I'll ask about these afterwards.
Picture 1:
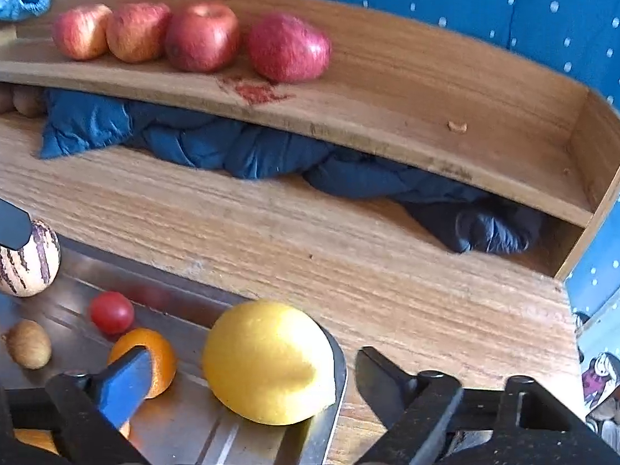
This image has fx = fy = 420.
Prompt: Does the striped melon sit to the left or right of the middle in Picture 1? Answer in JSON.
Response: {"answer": "left"}

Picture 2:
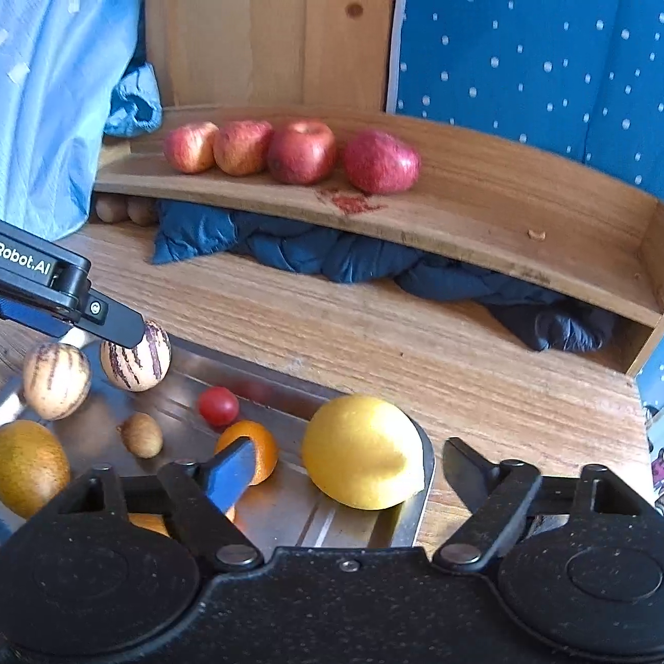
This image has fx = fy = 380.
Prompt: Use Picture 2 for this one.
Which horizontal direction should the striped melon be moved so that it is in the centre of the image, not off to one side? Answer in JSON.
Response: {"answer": "right"}

